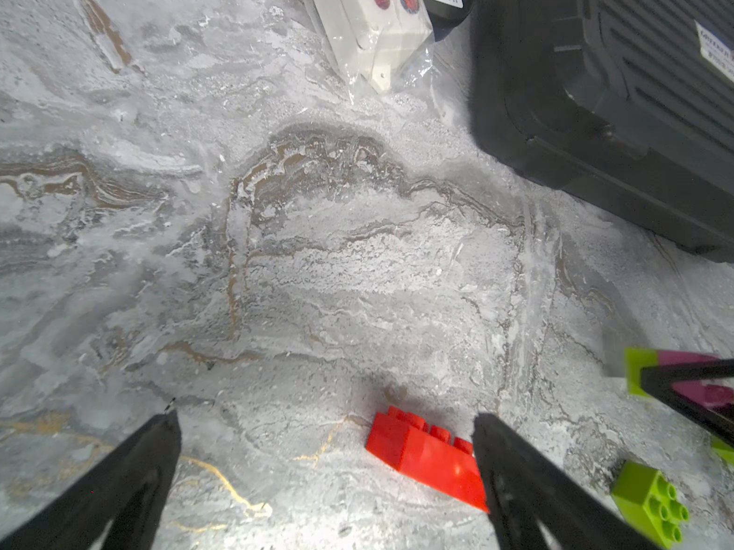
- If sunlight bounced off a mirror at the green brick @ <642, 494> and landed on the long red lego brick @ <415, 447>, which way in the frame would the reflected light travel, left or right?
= left
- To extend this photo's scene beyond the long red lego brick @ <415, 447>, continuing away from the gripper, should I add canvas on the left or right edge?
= right
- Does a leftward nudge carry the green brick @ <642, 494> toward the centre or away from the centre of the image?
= toward the centre
